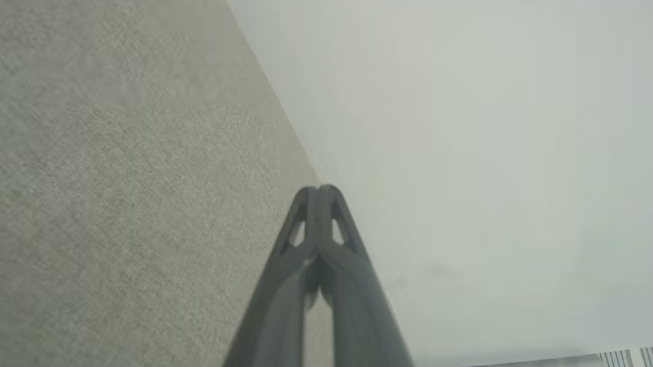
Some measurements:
Is the camera closer to the surface at (140, 79) than to the surface at (470, 149)?
1) Yes 2) No
1
please estimate depth for the surface at (650, 26)
1) 0.520 meters 2) 0.241 meters
1
How far from the camera would you say the surface at (191, 123) is?
1) 0.480 meters 2) 0.246 meters
2
